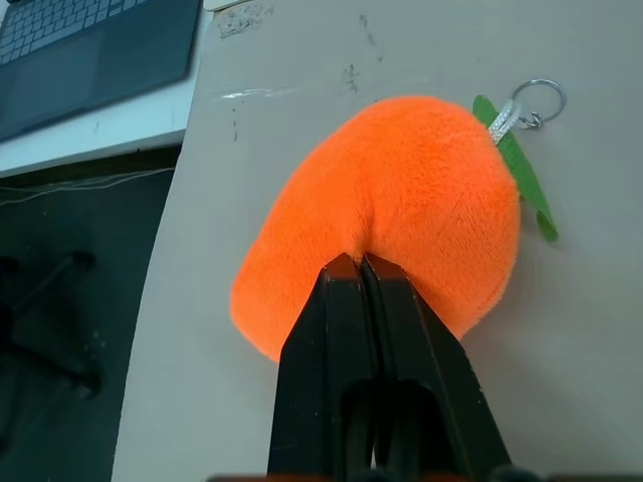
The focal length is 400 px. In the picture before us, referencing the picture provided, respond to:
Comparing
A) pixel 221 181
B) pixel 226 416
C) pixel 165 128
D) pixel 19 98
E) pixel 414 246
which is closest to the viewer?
pixel 414 246

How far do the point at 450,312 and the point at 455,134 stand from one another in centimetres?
4.5

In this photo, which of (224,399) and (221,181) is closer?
(224,399)

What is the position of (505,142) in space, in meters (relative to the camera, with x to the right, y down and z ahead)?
(0.063, -0.035, 0.135)

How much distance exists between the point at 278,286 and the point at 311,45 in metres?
0.142

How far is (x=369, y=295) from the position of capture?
0.079 metres

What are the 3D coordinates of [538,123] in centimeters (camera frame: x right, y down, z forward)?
(7.5, -4.2, 13.6)

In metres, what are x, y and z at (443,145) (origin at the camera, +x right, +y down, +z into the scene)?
(0.031, -0.025, 0.100)

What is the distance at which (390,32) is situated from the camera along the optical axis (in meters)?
0.182

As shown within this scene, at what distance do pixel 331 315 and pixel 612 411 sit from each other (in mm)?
91

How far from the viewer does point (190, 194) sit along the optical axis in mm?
195

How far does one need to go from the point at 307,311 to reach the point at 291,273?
37mm

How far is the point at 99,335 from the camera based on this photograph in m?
0.893

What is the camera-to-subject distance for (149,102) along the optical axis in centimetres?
34.7

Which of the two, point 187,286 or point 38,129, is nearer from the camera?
point 187,286

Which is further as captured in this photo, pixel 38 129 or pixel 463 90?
pixel 38 129

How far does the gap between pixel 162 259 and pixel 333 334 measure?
0.143m

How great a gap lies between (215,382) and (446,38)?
171 millimetres

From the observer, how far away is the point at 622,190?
11.9cm

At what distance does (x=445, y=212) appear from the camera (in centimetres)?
9.6

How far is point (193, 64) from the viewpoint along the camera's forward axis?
13.33 inches

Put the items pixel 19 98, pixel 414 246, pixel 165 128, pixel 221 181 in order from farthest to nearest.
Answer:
pixel 19 98
pixel 165 128
pixel 221 181
pixel 414 246

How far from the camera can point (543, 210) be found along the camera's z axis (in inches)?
4.80
